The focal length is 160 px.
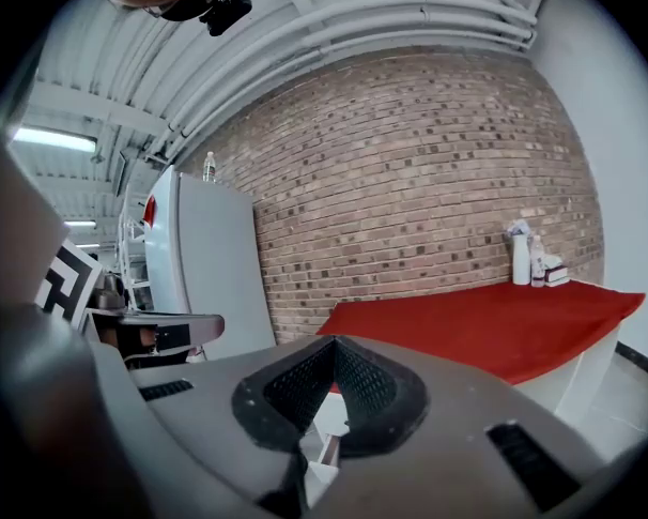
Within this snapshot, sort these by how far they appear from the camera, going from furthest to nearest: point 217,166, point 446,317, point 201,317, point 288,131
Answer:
point 217,166 > point 288,131 > point 446,317 > point 201,317

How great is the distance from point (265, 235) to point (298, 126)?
80.3 cm

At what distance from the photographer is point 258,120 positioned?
1048mm

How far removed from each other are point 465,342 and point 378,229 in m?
0.633

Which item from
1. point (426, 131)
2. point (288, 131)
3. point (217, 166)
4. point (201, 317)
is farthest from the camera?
point (217, 166)

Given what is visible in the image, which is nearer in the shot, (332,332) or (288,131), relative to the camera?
(332,332)

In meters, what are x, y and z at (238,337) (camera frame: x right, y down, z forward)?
(-0.482, 0.441, 0.805)

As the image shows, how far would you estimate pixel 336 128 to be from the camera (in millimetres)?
829

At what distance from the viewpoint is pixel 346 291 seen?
89.7 cm

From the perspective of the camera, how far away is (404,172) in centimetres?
72.2

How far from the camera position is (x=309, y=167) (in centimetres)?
91.5

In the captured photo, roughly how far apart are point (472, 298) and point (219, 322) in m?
0.844

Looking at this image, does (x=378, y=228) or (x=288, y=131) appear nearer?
(x=378, y=228)

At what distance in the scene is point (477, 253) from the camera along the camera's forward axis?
0.619 metres

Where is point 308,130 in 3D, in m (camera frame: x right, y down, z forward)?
(-0.112, -0.861, 0.896)

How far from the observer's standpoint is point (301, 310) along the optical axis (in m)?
1.025

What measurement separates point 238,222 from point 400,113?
1.167m

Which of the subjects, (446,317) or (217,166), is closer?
(446,317)

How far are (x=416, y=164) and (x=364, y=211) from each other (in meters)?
0.385

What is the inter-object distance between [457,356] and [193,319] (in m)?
0.470

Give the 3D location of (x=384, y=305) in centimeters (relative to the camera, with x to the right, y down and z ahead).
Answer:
(29.0, 22.3, 72.8)

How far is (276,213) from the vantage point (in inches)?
40.57

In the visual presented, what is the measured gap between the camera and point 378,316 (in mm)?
622
